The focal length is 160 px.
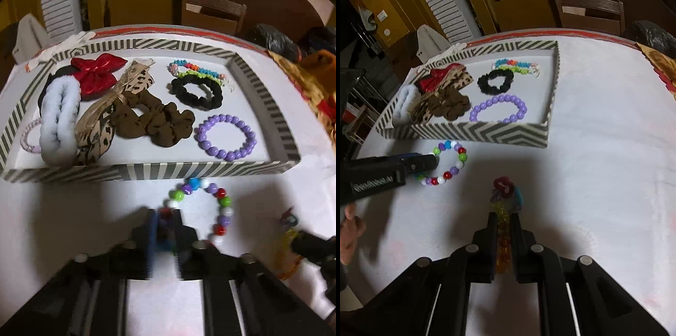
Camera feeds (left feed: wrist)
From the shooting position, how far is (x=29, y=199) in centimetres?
11.4

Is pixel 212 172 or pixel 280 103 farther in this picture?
pixel 280 103

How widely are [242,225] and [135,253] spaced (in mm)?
104

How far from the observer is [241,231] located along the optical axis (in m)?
0.13

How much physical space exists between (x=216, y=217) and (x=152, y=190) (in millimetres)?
61

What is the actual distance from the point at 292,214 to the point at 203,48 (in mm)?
279

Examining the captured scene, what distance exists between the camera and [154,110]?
149 mm

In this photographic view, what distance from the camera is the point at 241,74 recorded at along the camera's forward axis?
0.713 ft

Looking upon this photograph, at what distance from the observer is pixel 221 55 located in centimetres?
22.3

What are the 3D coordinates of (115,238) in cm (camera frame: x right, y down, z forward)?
(-4.2, 5.7, 11.4)

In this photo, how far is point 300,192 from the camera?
0.16m

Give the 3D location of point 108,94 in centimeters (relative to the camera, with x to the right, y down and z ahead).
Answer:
(-5.7, -7.3, 13.6)

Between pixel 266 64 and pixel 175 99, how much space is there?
381 millimetres

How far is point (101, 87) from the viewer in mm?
152

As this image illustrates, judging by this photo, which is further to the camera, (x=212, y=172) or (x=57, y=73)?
(x=57, y=73)

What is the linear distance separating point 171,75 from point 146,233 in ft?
0.69

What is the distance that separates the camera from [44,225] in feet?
0.35

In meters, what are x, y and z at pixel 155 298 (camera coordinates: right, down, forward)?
(-0.009, 0.107, 0.097)

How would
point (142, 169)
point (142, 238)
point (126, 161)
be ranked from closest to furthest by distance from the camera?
point (142, 238) < point (142, 169) < point (126, 161)

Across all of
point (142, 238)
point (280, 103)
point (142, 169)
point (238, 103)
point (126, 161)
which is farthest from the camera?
point (280, 103)

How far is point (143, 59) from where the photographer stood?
0.713ft

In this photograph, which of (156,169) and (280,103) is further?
(280,103)

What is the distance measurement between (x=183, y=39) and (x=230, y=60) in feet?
0.48
